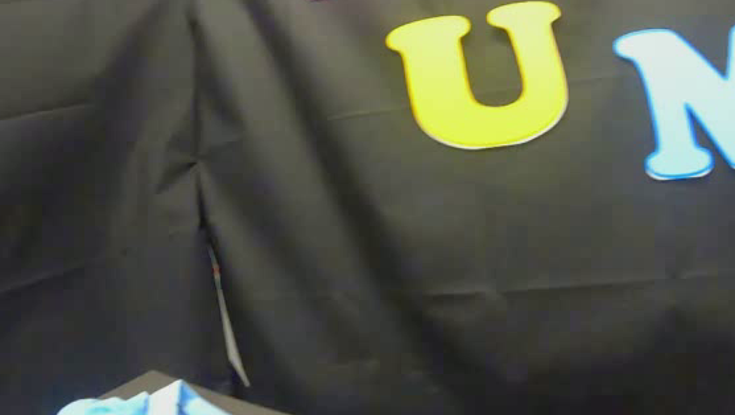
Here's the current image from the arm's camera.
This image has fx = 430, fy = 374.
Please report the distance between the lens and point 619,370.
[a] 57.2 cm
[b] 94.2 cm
a
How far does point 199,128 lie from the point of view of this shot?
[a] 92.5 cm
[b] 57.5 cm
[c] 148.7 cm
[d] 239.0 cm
a
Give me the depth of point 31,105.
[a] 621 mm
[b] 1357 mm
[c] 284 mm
a
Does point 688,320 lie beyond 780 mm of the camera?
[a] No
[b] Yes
a
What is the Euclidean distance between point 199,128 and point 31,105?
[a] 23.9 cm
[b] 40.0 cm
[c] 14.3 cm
b
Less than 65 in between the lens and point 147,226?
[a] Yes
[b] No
a
